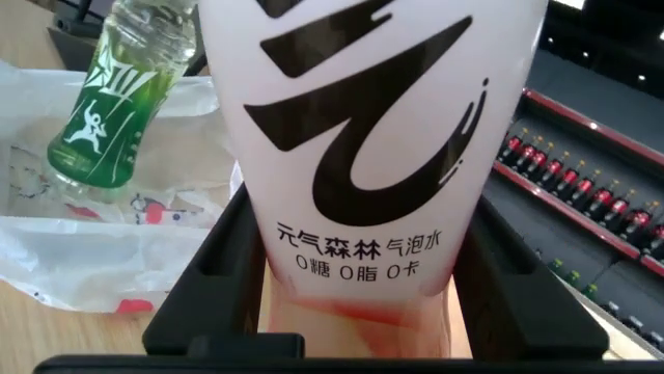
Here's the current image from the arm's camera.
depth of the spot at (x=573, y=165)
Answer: 165.5 cm
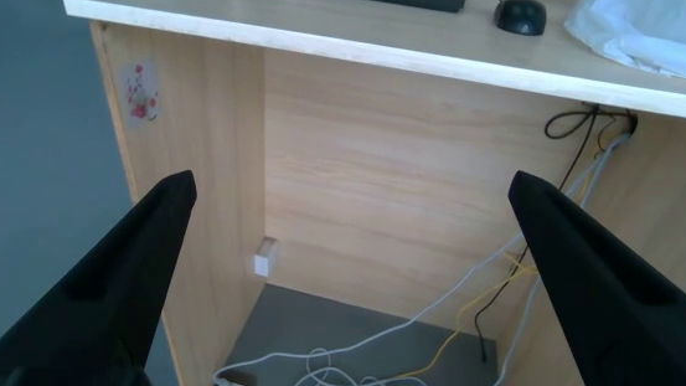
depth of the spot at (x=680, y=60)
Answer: 36.7 cm
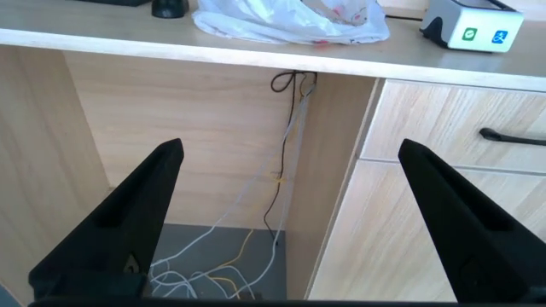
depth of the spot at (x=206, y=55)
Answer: 35.4 cm
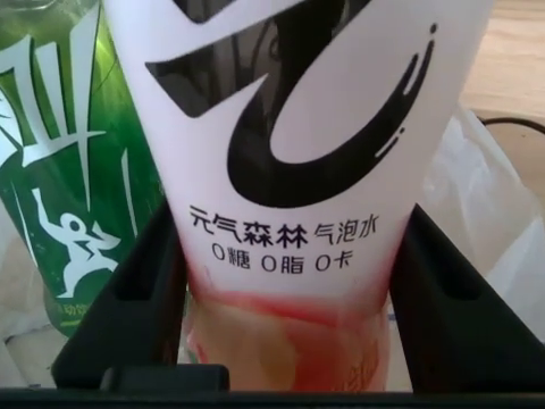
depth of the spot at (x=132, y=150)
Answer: 10.8 cm
